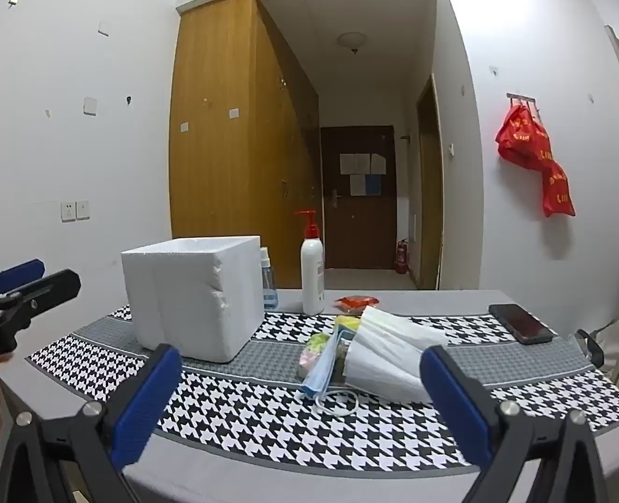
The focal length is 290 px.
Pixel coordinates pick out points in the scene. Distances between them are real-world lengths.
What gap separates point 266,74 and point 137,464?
2176 mm

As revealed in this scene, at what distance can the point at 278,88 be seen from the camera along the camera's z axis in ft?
6.688

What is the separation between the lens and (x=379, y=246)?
13.181 ft

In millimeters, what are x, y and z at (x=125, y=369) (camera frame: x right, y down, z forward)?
(-270, 172, 334)

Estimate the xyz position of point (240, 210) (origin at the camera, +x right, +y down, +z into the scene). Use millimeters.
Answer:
(-404, -240, 1638)

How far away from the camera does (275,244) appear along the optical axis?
6.877 ft

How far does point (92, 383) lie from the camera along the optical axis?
28.4 cm

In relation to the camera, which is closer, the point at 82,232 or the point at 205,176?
the point at 82,232

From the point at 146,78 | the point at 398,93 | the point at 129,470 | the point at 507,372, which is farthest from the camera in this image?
the point at 398,93

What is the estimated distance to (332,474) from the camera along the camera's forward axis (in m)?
0.187

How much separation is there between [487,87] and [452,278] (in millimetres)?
1261

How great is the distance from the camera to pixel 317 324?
20.08 inches

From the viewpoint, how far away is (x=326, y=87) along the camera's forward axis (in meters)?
3.567

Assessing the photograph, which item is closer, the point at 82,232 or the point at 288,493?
the point at 288,493

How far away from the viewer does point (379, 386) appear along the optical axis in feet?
0.913

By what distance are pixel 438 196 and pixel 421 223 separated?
35.5 cm

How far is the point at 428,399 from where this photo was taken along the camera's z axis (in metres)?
0.268

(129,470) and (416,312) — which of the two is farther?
(416,312)

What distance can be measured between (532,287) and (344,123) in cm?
338.0

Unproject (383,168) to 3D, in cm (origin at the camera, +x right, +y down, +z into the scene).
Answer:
(104.0, -117.3, 382.8)

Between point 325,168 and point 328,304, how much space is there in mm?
3627

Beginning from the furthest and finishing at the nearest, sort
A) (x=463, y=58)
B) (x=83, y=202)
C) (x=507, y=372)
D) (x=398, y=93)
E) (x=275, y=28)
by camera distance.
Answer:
(x=398, y=93) > (x=275, y=28) > (x=463, y=58) > (x=83, y=202) > (x=507, y=372)

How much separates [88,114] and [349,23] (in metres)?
2.171
